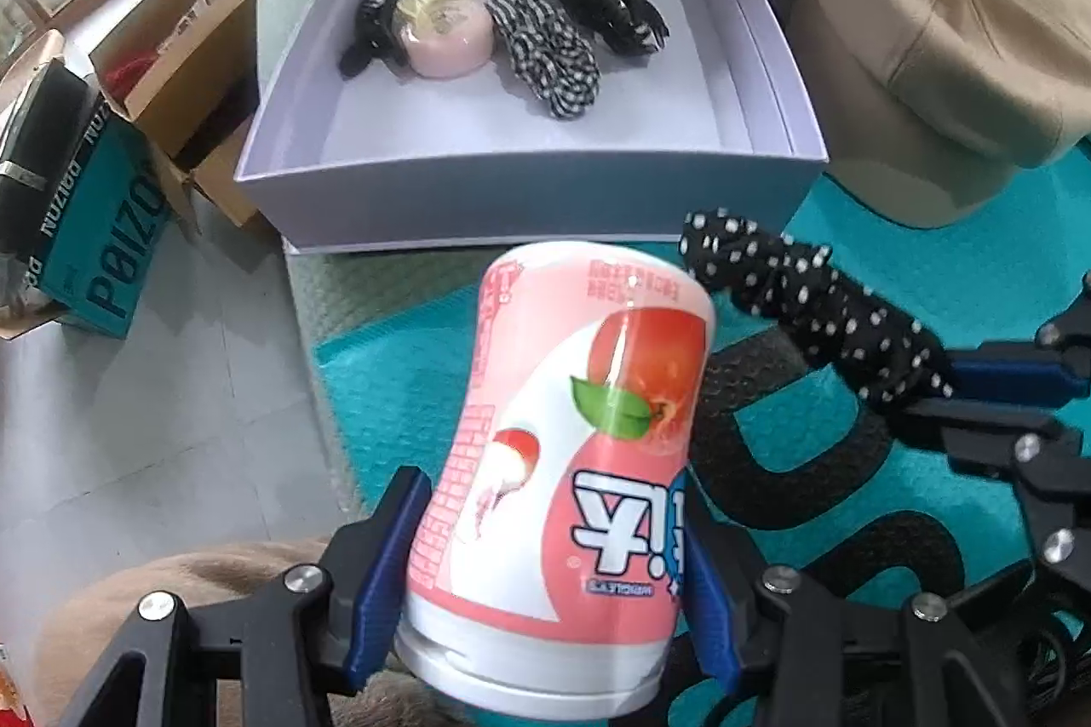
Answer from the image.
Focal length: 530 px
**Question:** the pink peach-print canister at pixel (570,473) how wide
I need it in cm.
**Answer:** 4.3

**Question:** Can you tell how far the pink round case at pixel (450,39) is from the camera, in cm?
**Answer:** 22.9

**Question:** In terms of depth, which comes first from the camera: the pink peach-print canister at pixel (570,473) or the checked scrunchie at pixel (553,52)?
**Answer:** pink peach-print canister

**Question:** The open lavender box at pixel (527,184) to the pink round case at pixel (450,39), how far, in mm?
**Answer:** 118

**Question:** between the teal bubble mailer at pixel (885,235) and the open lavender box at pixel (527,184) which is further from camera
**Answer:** teal bubble mailer

